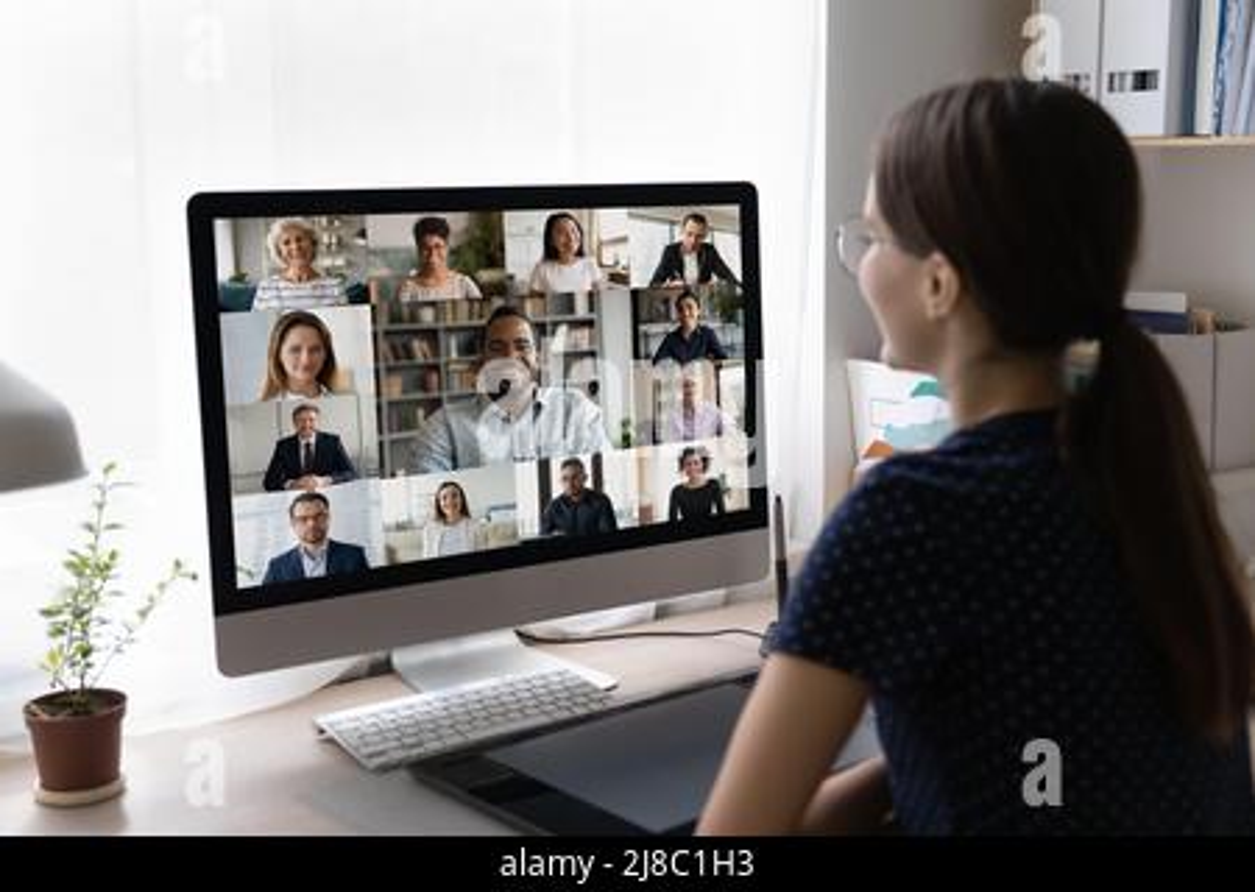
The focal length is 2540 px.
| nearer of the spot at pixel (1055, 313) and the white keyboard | The spot at pixel (1055, 313). |
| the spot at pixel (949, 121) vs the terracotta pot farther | The terracotta pot. |
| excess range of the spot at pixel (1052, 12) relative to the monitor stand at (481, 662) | 0.64 m. |
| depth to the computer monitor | 2.56 m. |
